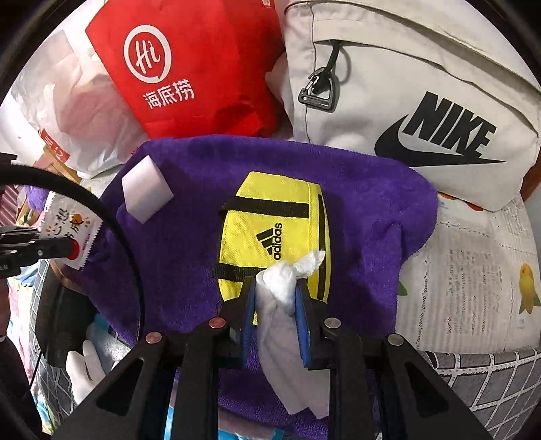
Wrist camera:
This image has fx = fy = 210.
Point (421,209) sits 12.2 centimeters from the camera.
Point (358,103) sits 13.2 centimeters from the camera.
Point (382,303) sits 10.6 centimeters from the camera.
